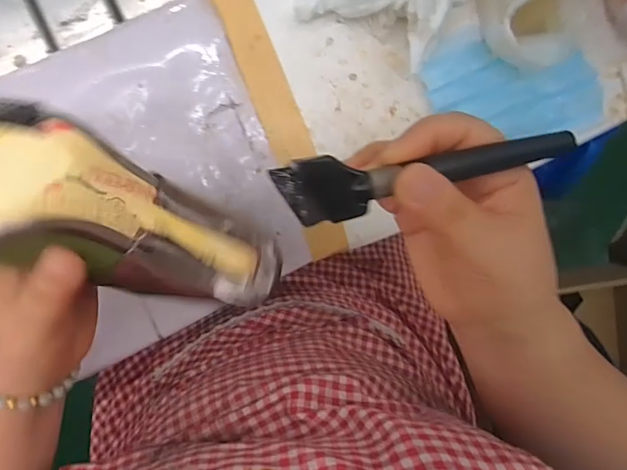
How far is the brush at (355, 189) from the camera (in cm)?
20.4
